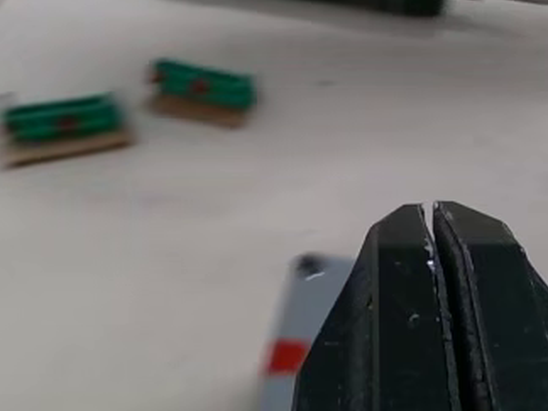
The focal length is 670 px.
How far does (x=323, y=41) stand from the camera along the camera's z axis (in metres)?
0.331

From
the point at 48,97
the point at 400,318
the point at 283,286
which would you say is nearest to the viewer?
the point at 400,318

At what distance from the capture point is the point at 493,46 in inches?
12.99

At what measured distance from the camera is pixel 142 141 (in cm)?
28.8

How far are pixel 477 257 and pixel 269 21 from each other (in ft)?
0.951

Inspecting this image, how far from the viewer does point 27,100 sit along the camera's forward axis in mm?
304

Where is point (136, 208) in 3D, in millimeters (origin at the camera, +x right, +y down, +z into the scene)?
(-52, 1, 265)

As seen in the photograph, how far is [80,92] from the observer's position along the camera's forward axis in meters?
0.308

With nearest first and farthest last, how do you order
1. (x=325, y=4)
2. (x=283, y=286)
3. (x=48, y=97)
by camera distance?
1. (x=283, y=286)
2. (x=48, y=97)
3. (x=325, y=4)

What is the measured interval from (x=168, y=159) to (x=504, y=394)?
0.233m

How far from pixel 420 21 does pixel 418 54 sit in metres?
0.030

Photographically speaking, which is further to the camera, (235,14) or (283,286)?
(235,14)

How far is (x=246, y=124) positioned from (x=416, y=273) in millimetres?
227

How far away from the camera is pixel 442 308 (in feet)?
0.226

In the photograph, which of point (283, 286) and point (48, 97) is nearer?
point (283, 286)

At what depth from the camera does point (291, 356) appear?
171mm

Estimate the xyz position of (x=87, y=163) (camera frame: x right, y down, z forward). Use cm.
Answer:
(-7.4, -1.7, 27.9)

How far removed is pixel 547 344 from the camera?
6.3cm

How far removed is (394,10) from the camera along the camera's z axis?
0.341 metres

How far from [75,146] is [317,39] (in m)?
0.129

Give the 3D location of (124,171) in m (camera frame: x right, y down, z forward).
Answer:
(-0.059, -0.014, 0.277)

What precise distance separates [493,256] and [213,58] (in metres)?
0.267
